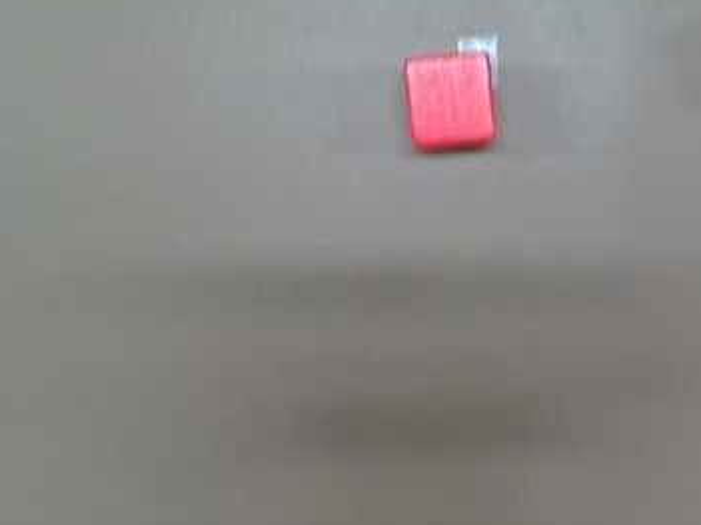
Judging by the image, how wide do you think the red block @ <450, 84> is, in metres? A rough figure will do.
0.05 m.

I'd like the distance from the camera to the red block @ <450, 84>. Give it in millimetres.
441 mm.

